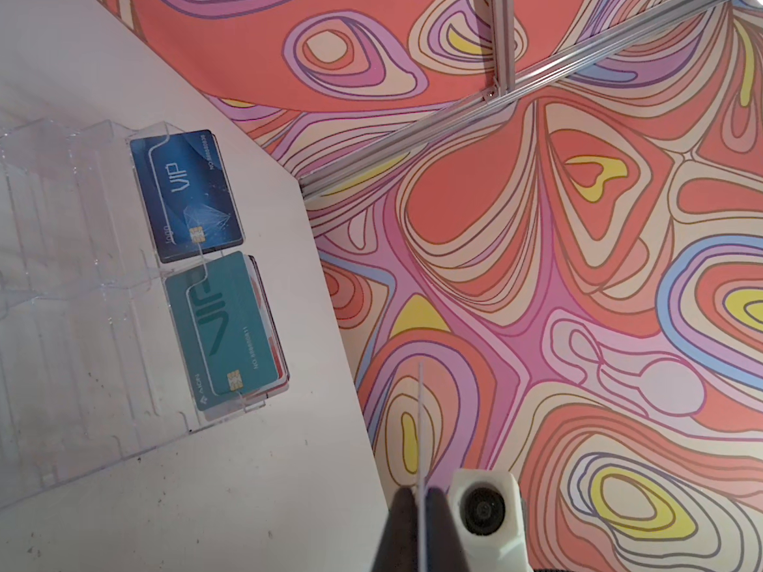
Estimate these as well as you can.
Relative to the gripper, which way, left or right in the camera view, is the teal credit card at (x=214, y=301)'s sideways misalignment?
left
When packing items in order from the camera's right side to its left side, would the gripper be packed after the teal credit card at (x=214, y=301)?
no
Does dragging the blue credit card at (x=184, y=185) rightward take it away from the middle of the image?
no
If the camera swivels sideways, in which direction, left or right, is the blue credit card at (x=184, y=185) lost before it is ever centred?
right
